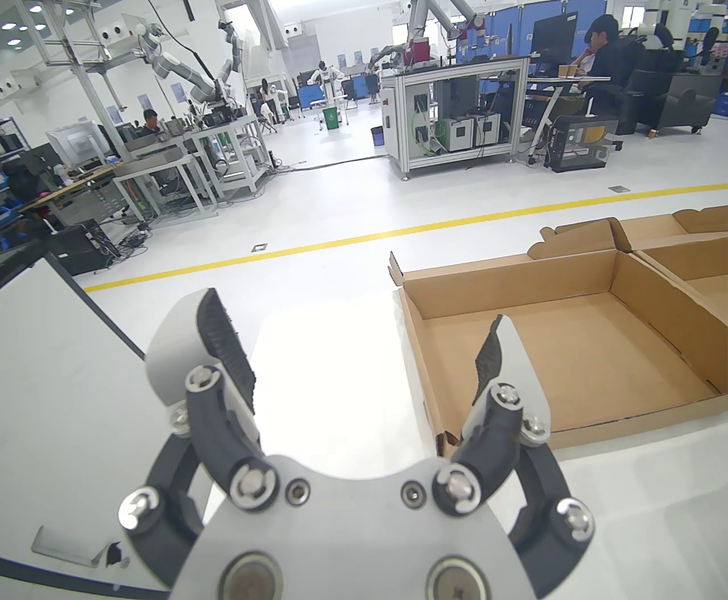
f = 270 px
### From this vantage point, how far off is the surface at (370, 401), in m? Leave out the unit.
0.34

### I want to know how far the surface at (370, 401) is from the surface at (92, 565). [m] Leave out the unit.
0.50

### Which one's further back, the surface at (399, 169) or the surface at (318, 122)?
surface at (318, 122)

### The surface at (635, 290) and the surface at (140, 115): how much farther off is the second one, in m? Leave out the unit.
3.25

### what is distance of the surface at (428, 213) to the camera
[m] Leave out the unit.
2.23

